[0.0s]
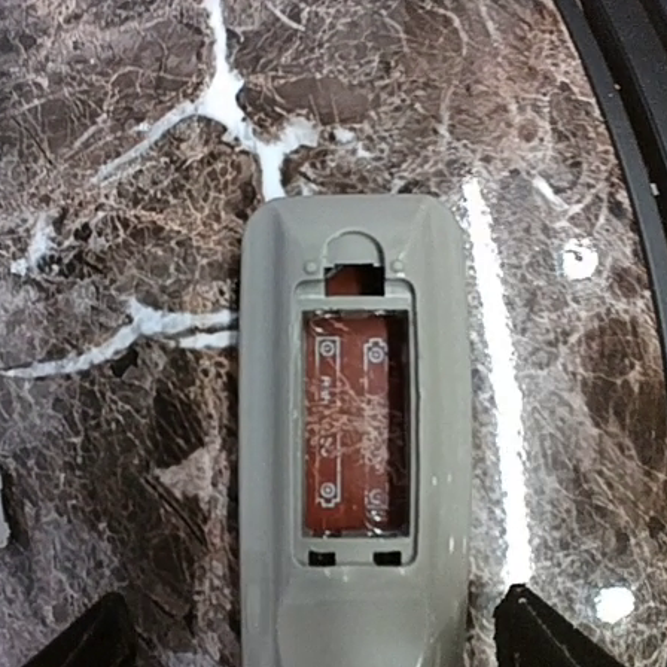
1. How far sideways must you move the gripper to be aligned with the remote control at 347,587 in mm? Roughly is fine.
6 millimetres to the right
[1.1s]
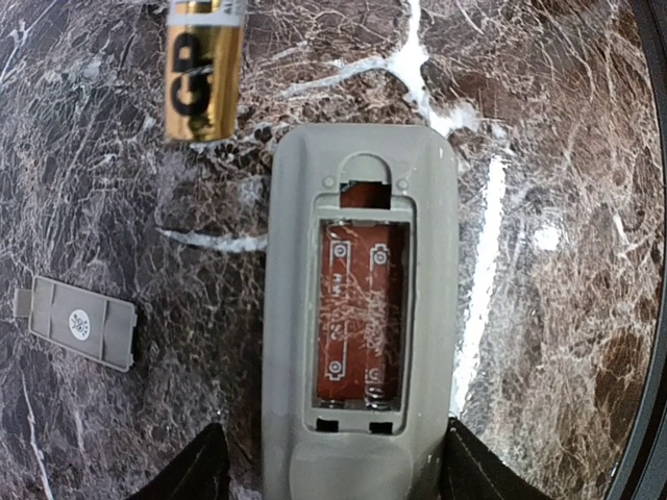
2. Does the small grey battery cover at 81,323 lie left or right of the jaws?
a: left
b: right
a
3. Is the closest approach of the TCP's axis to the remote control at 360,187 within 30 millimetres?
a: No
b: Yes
a
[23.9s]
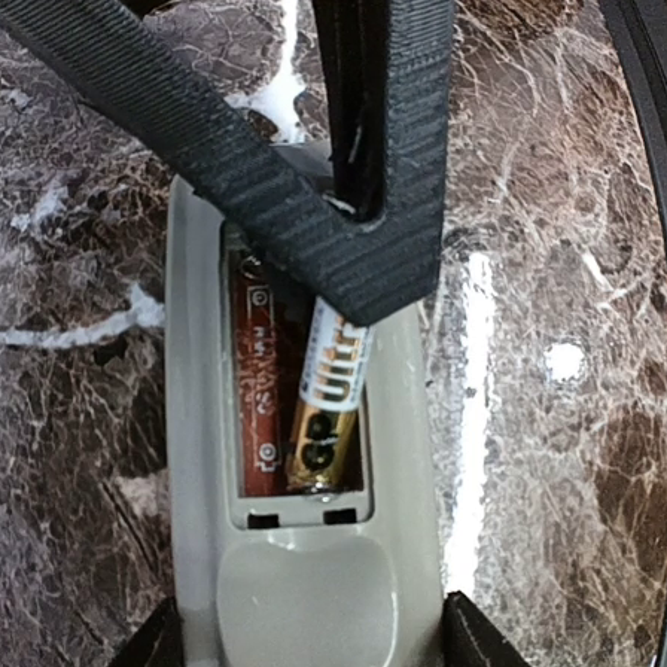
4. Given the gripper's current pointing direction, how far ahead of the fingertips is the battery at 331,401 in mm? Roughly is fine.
9 millimetres
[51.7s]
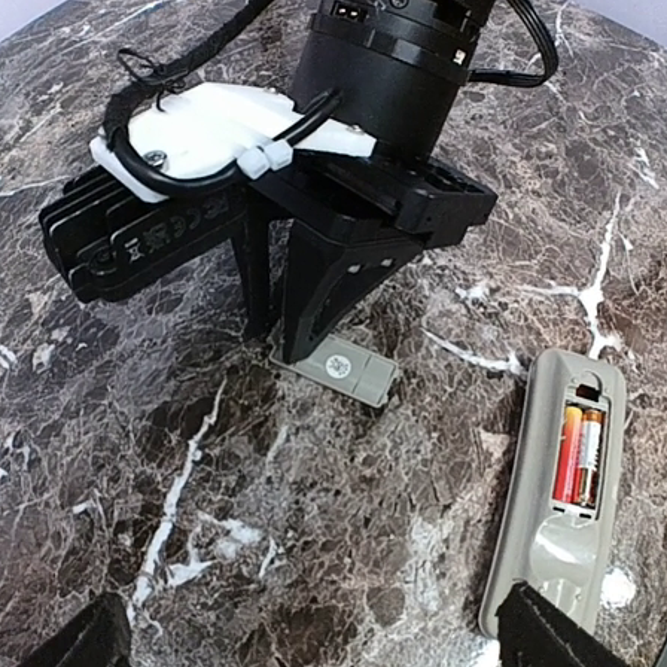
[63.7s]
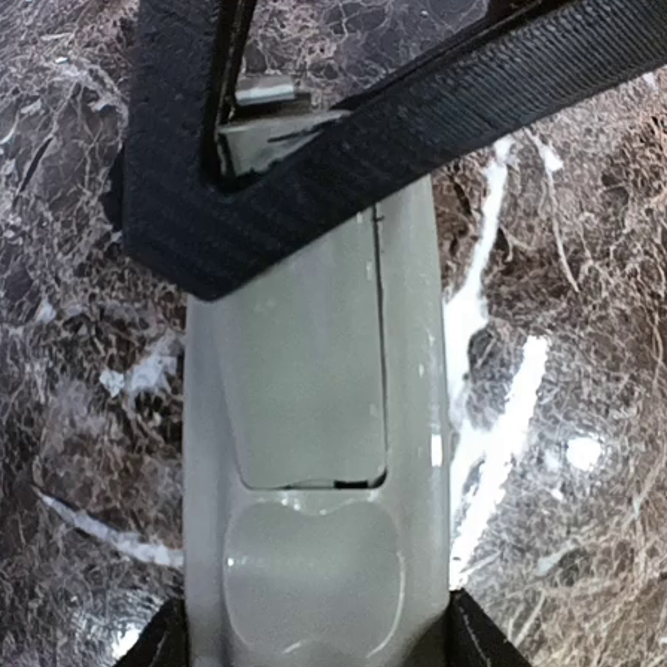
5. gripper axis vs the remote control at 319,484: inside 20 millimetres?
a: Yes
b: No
b
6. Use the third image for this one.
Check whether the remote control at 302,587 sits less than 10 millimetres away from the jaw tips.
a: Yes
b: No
b
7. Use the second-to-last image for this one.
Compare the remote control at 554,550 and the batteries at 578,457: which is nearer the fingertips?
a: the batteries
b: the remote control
b
